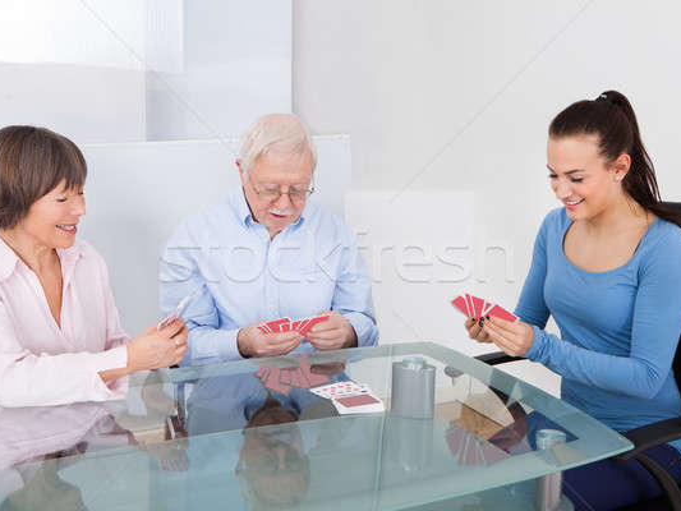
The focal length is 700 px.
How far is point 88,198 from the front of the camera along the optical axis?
9.21ft

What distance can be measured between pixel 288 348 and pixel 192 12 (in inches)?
101

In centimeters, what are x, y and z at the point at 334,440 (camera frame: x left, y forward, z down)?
(1, 141, 37)

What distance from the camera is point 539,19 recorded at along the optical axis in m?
3.08

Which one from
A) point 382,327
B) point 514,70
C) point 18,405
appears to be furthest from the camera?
point 382,327

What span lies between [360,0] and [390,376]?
9.45 feet

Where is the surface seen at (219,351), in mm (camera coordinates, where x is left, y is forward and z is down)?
(370, 2123, 294)

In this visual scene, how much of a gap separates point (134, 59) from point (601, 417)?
3101mm

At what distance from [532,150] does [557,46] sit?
0.46 meters

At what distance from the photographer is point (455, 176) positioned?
368cm

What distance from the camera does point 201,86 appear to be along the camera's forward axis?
3.94 meters

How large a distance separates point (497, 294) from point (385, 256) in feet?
2.80

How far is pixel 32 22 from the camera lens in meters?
3.40

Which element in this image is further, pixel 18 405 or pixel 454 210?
pixel 454 210

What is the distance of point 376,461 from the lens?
1.31 metres

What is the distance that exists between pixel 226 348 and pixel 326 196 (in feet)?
3.84

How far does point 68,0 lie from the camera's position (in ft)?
11.5

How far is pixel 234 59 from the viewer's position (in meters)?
3.99

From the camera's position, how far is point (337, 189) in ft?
10.3

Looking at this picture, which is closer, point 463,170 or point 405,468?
point 405,468

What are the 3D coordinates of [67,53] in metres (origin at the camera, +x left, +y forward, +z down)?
(1.38, 3.52, -1.02)

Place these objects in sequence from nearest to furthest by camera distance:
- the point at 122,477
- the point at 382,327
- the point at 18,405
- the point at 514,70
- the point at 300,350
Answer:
the point at 122,477
the point at 18,405
the point at 300,350
the point at 514,70
the point at 382,327

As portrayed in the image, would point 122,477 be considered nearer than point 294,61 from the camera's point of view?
Yes
